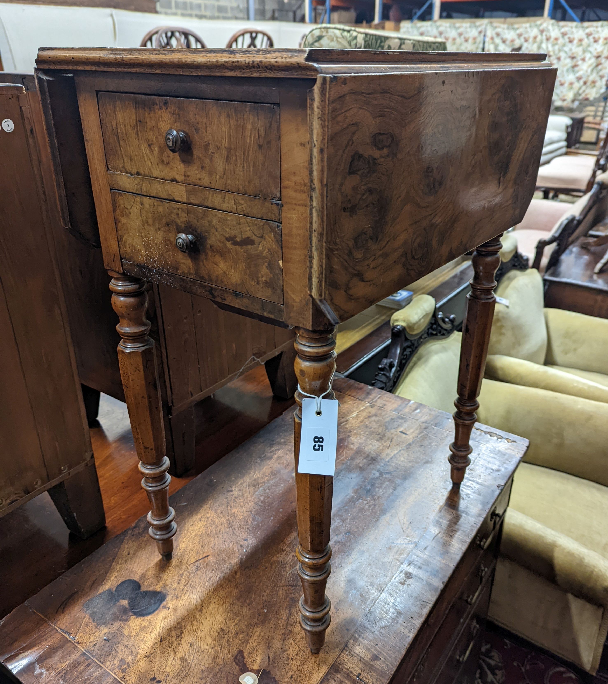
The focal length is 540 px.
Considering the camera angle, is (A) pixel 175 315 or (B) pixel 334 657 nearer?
(B) pixel 334 657

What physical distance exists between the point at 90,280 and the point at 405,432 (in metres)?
0.86

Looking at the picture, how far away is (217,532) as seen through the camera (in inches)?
38.9

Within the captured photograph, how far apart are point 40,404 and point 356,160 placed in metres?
0.87

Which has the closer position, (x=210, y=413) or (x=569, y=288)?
(x=210, y=413)

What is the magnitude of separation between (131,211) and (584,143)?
6324 mm

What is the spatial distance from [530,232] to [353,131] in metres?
3.21

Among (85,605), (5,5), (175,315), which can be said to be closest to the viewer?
(85,605)

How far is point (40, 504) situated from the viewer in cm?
143

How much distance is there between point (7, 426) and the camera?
1043 mm

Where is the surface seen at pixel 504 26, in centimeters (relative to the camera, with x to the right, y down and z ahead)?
(217, -343, 591)

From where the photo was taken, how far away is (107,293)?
138 centimetres

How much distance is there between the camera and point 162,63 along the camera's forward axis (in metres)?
0.57

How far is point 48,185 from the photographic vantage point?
1221mm

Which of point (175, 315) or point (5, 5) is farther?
point (5, 5)

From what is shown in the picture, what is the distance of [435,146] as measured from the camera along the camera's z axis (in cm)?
63

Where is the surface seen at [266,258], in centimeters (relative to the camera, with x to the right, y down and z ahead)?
(-4, -9, 59)

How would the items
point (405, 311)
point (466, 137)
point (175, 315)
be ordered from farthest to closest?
point (405, 311) → point (175, 315) → point (466, 137)

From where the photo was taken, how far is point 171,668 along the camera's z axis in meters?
0.75

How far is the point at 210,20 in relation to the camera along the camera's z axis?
180 inches

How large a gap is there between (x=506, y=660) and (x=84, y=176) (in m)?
1.47

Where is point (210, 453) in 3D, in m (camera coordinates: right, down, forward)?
(-0.28, 0.33, 1.62)

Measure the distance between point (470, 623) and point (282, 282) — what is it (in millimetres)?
1005
